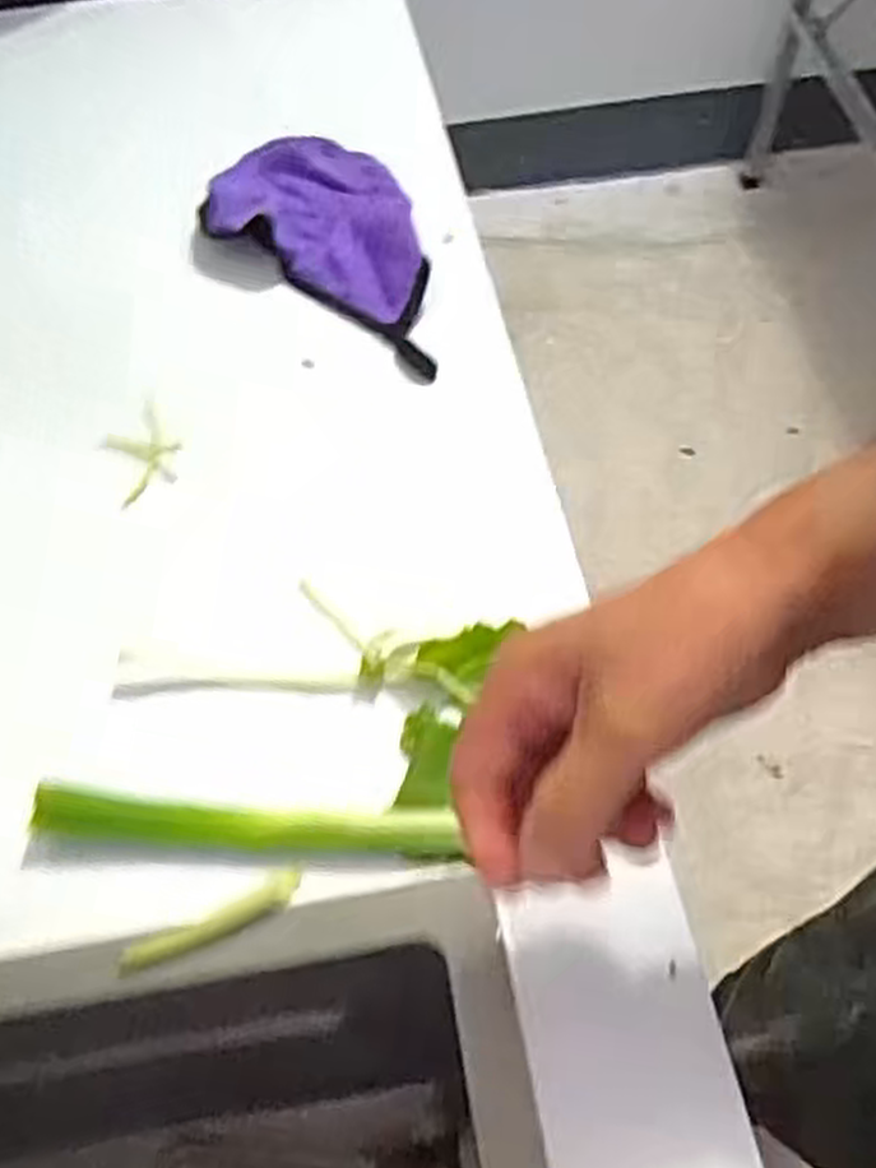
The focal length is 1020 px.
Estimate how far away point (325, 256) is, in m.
0.60
